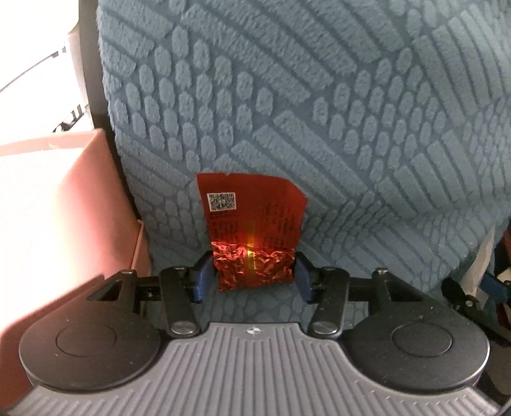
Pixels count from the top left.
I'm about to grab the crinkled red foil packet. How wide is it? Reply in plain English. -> 0.050 m
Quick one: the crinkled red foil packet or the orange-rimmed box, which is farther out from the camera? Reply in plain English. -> I think the crinkled red foil packet.
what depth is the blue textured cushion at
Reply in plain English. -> Maybe 0.083 m.
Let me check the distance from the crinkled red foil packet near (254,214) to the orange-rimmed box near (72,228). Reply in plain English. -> Straight line: 0.088 m.
